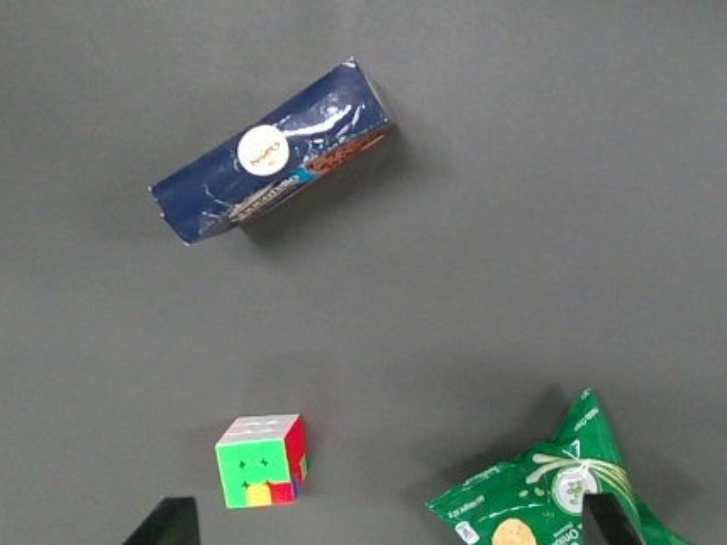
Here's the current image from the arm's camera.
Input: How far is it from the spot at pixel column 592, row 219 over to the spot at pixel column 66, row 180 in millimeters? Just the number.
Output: 405
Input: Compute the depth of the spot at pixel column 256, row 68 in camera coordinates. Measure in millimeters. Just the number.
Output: 496
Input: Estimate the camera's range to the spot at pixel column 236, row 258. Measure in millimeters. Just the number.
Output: 533
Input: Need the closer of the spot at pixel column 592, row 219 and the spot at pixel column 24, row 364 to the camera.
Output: spot at pixel column 592, row 219
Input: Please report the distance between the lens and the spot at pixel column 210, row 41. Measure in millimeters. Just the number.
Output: 496
